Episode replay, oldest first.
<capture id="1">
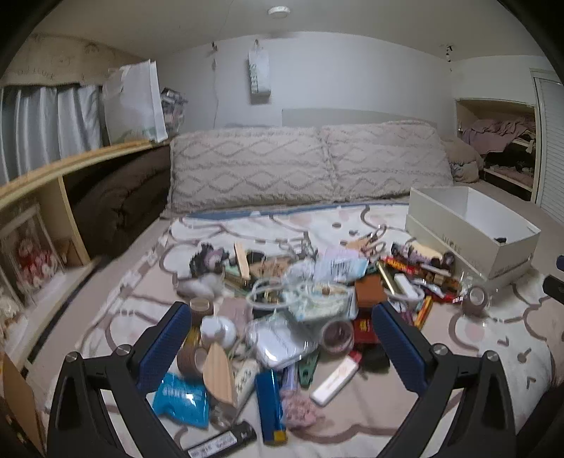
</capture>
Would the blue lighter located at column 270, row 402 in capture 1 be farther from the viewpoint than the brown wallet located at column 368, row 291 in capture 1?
nope
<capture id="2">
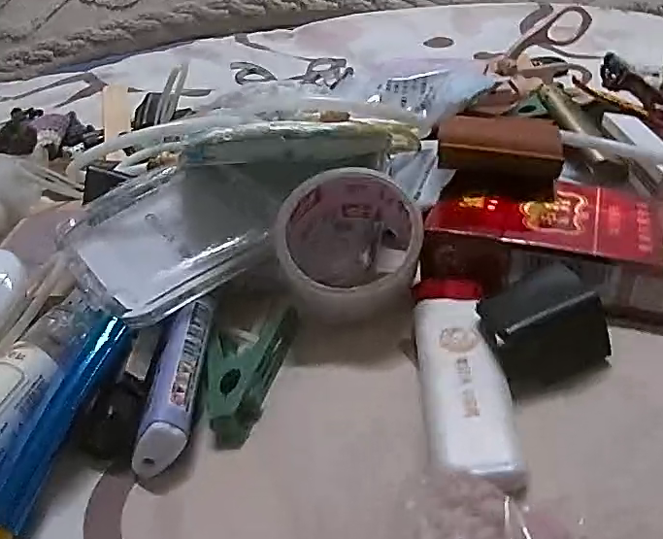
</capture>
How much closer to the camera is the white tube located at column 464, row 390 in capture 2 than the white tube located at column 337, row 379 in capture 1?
5.6 cm
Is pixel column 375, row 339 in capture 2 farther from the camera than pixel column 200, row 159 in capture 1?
nope
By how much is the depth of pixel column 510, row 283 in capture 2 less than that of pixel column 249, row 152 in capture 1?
59.1 cm
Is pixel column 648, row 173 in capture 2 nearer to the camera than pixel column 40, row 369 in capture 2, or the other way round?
pixel column 40, row 369 in capture 2
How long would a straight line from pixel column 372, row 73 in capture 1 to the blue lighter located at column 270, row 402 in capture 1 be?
159.9 cm
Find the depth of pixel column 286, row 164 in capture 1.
78.2 cm
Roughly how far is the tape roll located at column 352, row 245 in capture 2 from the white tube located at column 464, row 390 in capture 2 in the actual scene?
6.3 cm
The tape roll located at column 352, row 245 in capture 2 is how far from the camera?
18.8 cm
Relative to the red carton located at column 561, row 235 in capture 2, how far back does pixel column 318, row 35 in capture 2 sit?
33.9 cm
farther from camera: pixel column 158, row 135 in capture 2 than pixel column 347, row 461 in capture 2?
yep
